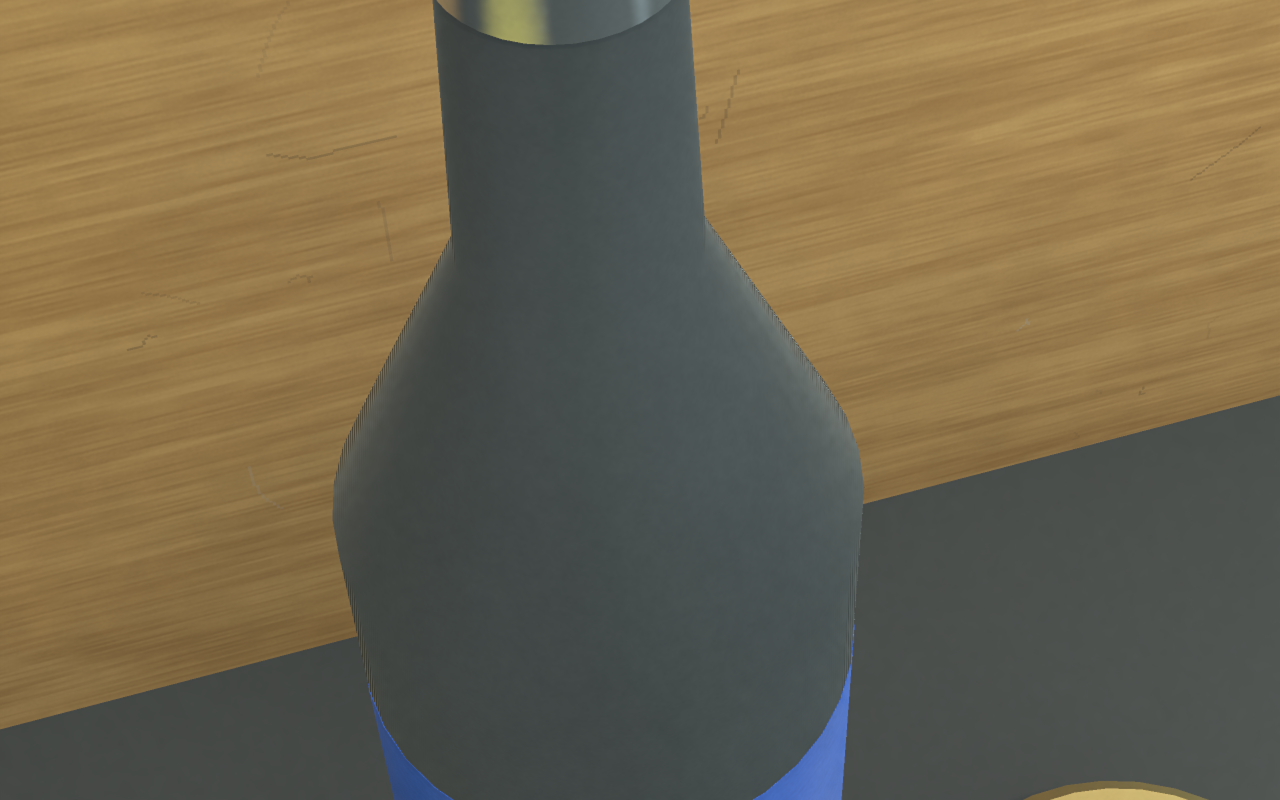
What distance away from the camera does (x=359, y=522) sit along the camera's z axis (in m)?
0.318

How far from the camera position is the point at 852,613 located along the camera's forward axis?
34.0 centimetres

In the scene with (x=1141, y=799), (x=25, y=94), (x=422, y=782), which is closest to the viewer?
(x=422, y=782)

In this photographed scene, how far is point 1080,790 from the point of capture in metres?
0.469

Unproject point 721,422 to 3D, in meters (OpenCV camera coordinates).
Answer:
(0.010, 0.003, 0.295)

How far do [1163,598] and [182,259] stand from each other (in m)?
0.244

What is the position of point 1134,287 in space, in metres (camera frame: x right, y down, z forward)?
(0.112, -0.025, 0.523)

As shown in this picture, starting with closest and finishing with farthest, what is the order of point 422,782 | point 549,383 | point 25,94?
point 549,383 < point 422,782 < point 25,94

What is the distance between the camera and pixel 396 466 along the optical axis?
0.307m

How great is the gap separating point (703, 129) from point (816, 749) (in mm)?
143

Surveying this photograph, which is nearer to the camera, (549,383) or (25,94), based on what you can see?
(549,383)

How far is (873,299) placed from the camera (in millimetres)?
499

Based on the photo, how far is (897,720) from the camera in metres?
0.520

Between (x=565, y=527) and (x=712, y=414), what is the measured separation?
2.4 cm

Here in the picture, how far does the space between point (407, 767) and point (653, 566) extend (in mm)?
70

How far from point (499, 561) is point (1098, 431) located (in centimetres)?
29.4

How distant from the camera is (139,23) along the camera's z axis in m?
0.387

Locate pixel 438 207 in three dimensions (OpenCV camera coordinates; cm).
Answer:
(-3.8, -3.7, 44.0)

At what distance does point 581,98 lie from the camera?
0.830 feet

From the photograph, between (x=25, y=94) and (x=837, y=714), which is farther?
(x=25, y=94)

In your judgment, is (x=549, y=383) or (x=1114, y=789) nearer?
(x=549, y=383)

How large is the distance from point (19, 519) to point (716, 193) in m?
0.157

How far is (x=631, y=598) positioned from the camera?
0.300 m
